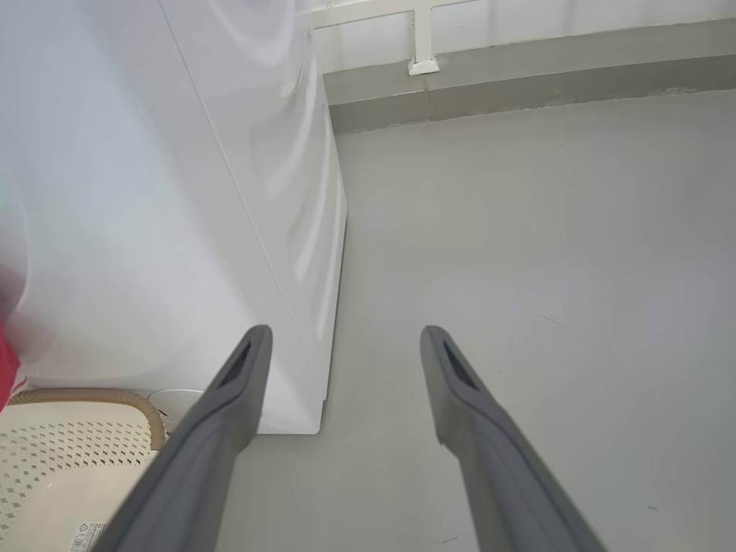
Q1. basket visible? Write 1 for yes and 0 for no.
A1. 1

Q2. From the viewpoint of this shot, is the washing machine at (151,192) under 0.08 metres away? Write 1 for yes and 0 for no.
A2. 0

